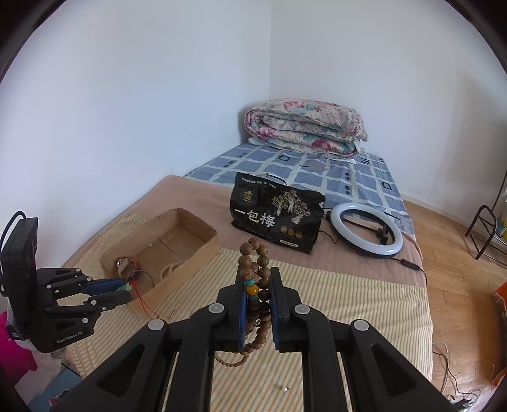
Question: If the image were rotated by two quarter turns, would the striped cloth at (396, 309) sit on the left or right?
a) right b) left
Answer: b) left

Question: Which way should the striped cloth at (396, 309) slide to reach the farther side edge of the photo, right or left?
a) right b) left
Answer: b) left

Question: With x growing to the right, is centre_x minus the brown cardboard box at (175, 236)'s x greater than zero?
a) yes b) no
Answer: a) yes

